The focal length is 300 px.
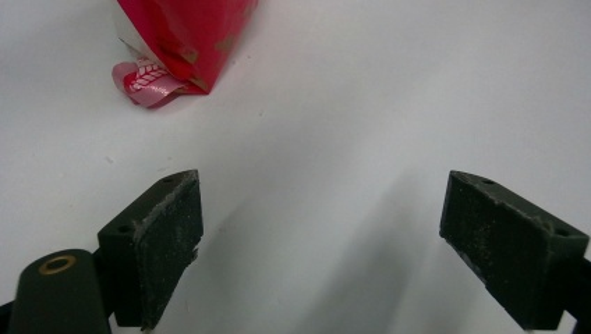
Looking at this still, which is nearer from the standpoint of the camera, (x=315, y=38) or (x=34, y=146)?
(x=34, y=146)

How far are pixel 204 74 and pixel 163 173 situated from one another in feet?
0.148

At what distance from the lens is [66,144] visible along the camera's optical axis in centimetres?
12.4

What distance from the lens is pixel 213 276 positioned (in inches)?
4.15

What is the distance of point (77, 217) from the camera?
0.365 ft

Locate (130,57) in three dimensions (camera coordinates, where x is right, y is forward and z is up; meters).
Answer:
(-0.081, 0.148, 0.054)

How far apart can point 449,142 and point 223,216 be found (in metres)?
0.108

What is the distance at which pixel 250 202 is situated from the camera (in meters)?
0.119

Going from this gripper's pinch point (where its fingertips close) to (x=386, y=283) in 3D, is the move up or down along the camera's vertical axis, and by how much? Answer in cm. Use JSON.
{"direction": "down", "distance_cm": 3.5}

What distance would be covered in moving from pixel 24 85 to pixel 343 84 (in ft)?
0.492

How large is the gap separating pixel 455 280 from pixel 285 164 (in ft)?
0.258

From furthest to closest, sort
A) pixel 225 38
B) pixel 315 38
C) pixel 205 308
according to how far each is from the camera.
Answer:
1. pixel 315 38
2. pixel 225 38
3. pixel 205 308

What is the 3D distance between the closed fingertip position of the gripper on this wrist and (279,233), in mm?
24

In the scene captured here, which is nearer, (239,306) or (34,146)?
(239,306)

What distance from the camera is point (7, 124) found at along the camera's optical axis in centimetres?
12.8

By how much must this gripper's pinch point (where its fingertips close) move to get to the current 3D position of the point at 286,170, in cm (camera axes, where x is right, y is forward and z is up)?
(-1.3, 1.3, 0.6)

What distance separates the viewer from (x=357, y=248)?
0.115 m

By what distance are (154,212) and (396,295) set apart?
86mm

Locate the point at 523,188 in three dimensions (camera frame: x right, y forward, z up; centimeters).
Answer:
(10.1, 13.3, -1.0)

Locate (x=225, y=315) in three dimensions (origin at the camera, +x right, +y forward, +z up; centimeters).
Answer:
(-2.4, 10.0, -5.0)

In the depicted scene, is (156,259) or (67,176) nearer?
(156,259)

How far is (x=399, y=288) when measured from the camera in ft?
0.357

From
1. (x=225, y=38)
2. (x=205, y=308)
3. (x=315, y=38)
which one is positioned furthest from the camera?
(x=315, y=38)

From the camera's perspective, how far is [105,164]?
12.1cm

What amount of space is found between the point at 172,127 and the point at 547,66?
0.689 feet

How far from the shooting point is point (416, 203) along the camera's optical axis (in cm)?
12.5

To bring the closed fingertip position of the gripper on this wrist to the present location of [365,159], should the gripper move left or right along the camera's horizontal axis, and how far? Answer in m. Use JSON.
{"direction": "right", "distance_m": 0.021}
